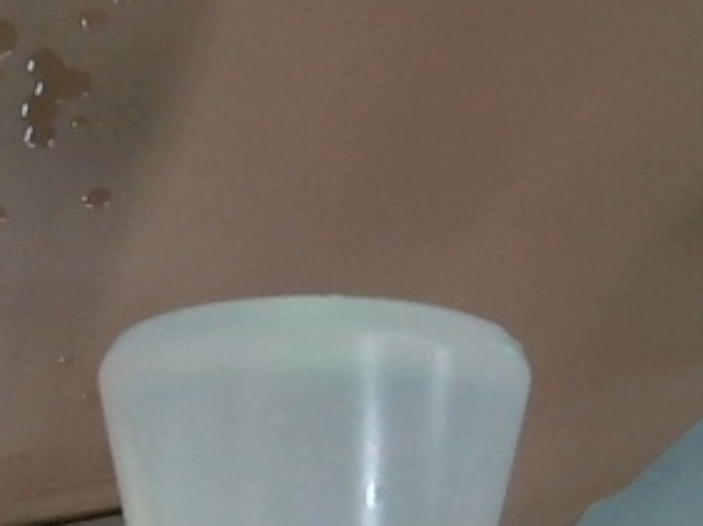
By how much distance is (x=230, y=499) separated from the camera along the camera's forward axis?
0.128 metres

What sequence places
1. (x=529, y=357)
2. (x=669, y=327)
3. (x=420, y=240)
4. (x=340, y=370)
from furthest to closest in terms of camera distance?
(x=669, y=327) > (x=529, y=357) > (x=420, y=240) > (x=340, y=370)

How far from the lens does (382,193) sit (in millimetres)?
449

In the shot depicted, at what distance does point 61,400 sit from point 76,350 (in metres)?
0.038

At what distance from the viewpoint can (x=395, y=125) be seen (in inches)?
16.39

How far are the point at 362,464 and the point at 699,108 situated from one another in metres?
0.432

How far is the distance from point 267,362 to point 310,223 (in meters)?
0.317

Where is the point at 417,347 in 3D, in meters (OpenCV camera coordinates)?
(0.009, 0.012, 0.129)

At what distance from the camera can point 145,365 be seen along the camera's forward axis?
13.7 centimetres

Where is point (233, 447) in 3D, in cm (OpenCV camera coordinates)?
(-1.6, 2.5, 12.9)

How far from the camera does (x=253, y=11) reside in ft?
1.122

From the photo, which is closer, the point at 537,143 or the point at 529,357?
the point at 537,143

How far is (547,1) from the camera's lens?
39.9 centimetres

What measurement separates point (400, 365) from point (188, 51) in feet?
0.788

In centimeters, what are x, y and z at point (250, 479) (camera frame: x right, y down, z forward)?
(-1.3, 2.9, 12.7)

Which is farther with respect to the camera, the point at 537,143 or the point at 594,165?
the point at 594,165

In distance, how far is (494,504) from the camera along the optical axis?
139mm

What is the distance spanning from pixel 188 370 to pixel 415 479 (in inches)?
1.36

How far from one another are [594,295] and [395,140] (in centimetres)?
25.2

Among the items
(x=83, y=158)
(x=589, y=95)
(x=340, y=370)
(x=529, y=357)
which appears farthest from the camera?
(x=529, y=357)

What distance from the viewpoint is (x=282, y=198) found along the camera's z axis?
422 mm

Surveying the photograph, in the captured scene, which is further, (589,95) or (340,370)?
(589,95)

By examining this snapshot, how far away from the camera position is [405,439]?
0.418 feet
